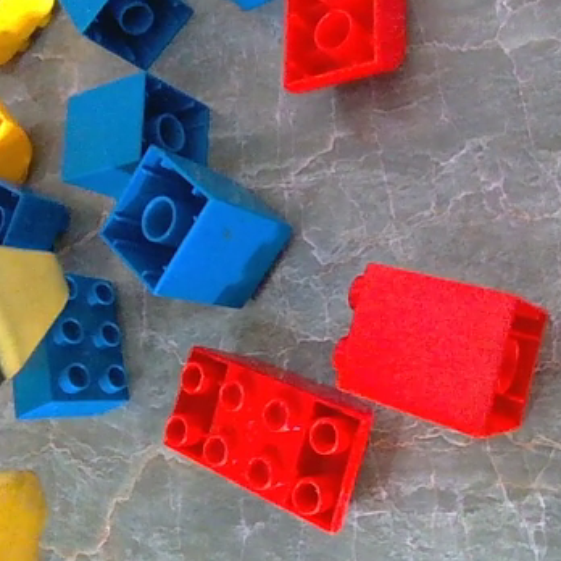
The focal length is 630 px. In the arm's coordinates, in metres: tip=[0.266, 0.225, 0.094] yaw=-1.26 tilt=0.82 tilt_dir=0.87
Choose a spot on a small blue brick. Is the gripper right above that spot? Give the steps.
Small blue brick: at (202, 242)
Where the gripper would land: (515, 462)
Gap right in the picture ≈ -0.072 m
Gap up in the picture ≈ 0.057 m
Picture right, in the arm's axes = (cos(yaw), sin(yaw)) = (cos(-1.26), sin(-1.26)) = (0.306, -0.952)
Picture up, in the arm's axes = (-sin(yaw), cos(yaw)) = (0.952, 0.306)
Move = gap right * picture right + gap up * picture up = -0.072 * (0.306, -0.952) + 0.057 * (0.952, 0.306) = (0.032, 0.086) m
New position = tip + move = (0.266, 0.225) + (0.032, 0.086) = (0.298, 0.311) m
Length of the move = sqrt(0.032^2 + 0.086^2) = 0.092 m
Lined up (within 0.02 m)? 0.092 >= 0.02, so no
